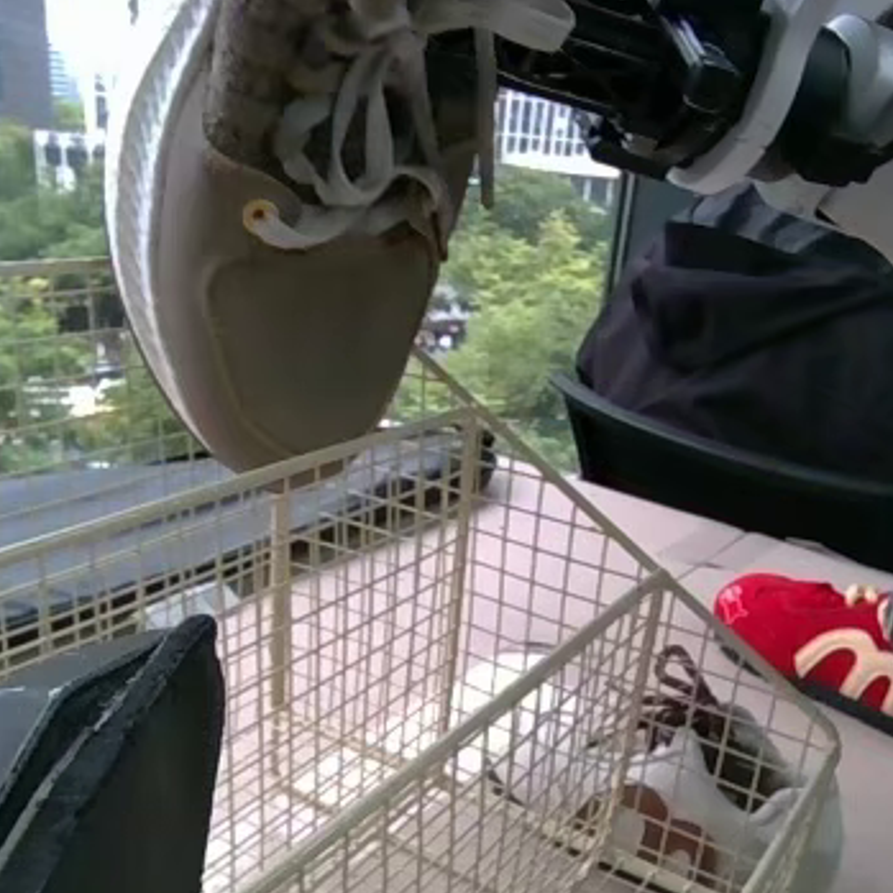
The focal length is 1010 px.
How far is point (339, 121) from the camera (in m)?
0.225
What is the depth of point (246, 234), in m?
0.239
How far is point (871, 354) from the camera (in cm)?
83.9
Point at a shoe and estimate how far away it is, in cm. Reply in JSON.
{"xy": [303, 121], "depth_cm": 22.5}
